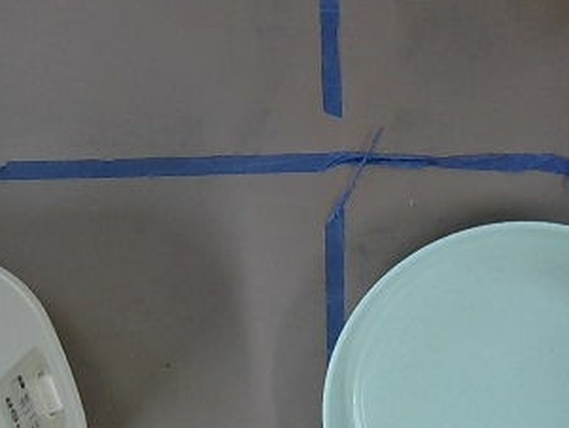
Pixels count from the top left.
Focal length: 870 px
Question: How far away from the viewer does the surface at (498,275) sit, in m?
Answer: 0.452 m

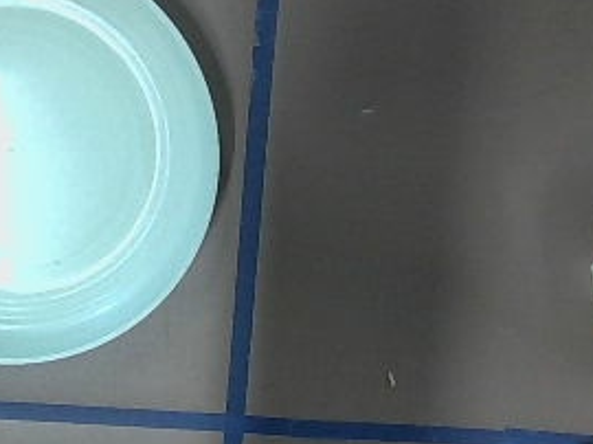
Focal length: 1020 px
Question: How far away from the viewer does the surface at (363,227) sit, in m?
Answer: 0.502 m

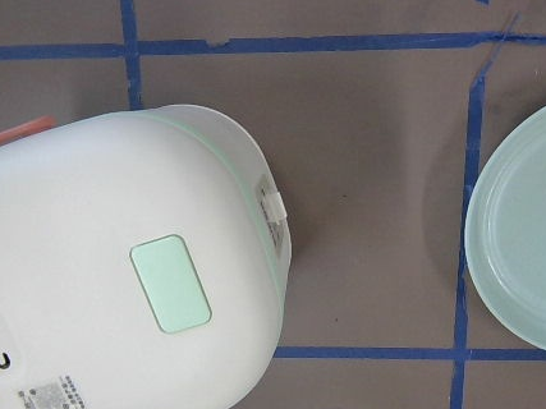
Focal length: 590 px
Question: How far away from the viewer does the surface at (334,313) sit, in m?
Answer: 0.464 m

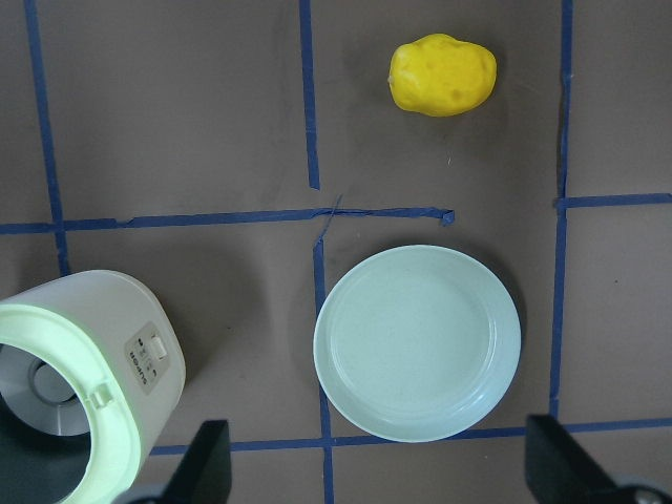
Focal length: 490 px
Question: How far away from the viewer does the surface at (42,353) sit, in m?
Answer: 0.301 m

